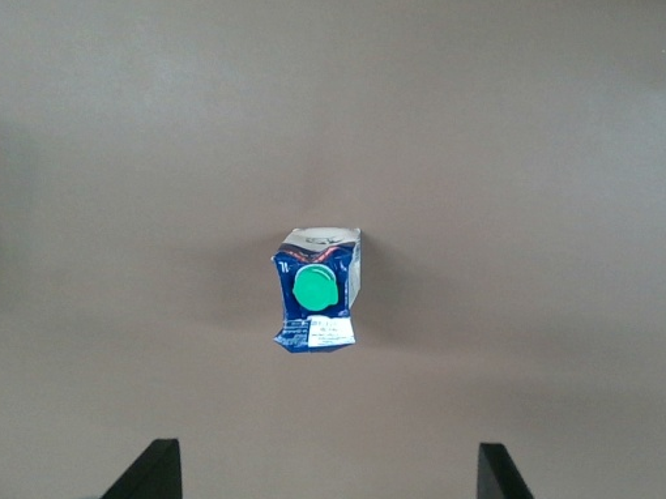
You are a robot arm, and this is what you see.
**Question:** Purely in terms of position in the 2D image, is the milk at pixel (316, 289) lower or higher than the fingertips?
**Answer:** Higher.

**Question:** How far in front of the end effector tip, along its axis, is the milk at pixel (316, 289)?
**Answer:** 204 mm.

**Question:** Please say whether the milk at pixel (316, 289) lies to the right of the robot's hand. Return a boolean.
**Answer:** False

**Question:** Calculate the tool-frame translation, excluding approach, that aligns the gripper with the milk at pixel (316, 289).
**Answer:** Left 24 mm, up 23 mm.

